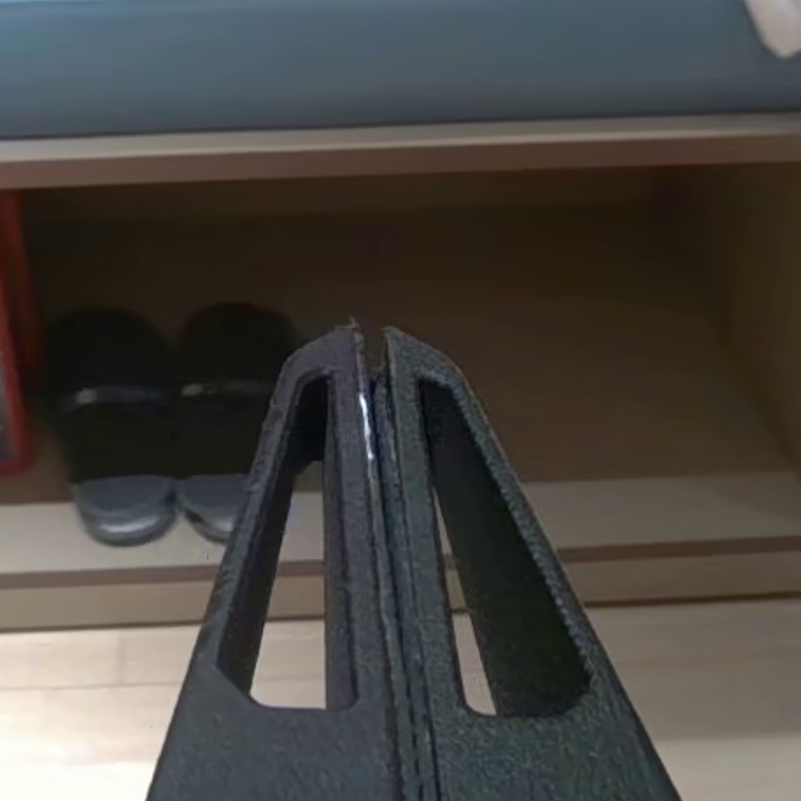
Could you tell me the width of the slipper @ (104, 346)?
I'd say 96 mm.
